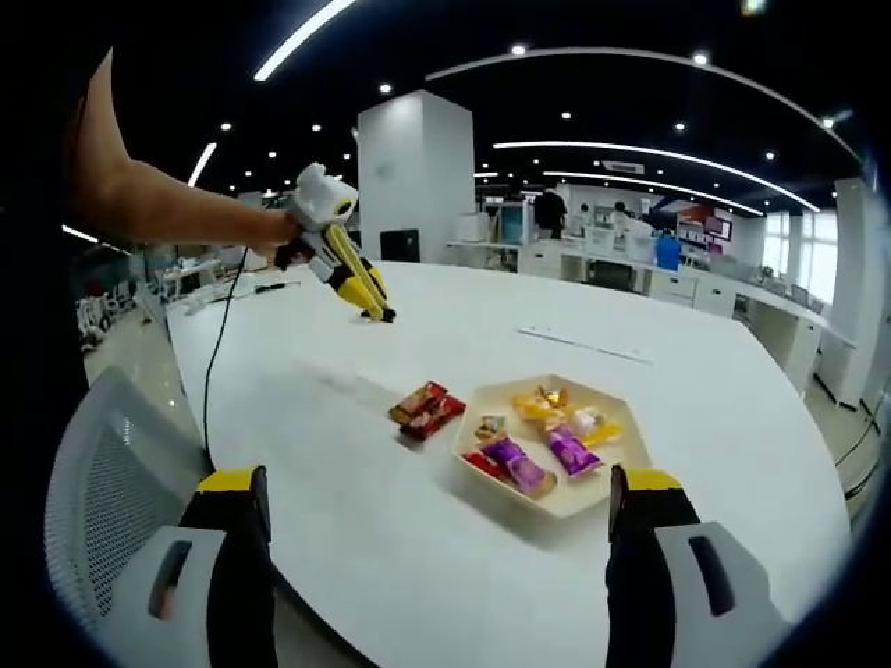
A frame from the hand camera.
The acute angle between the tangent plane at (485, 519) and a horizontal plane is 0°.
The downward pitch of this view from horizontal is 22°.
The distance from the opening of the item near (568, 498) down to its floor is 1.1 inches.
